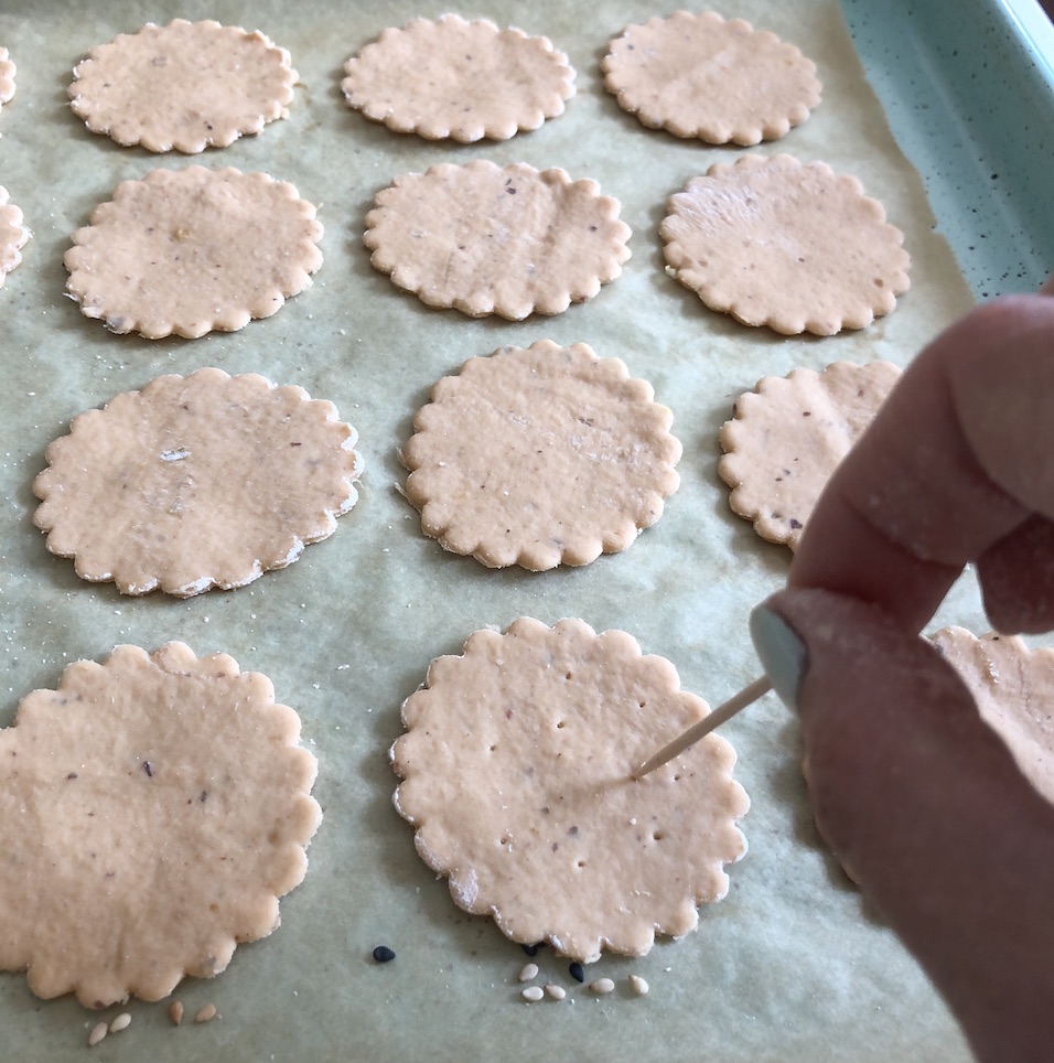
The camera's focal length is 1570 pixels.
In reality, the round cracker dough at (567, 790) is 0.058 meters wide.
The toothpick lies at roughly 0.228 meters from the camera.
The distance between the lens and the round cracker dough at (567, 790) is 0.253 meters.
